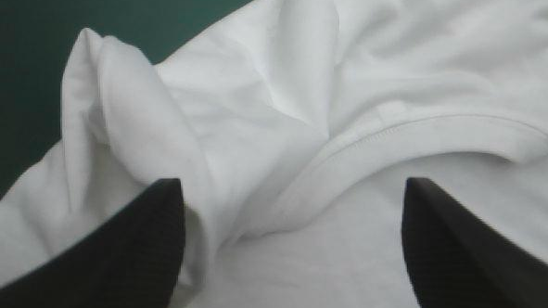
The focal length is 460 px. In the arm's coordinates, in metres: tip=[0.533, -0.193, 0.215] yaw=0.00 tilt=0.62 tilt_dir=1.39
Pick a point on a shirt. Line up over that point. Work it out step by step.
Shirt: at (389, 75)
Spot straight below the gripper: (268, 207)
Error right in the picture ~ 0.072 m
Error up in the picture ~ 0.072 m
Picture right, in the arm's axes = (cos(yaw), sin(yaw)) = (cos(0.00), sin(0.00)) = (1.000, 0.000)
Picture up, in the arm's axes = (-sin(yaw), cos(yaw)) = (0.000, 1.000)
Move = error right * picture right + error up * picture up = 0.072 * (1.000, 0.000) + 0.072 * (0.000, 1.000) = (0.072, 0.072) m
New position = tip + move = (0.533, -0.193) + (0.072, 0.072) = (0.605, -0.121) m
Distance to move = sqrt(0.072**2 + 0.072**2) = 0.102 m
Lined up before the move (within 0.02 m)? 0.102 >= 0.02, so no
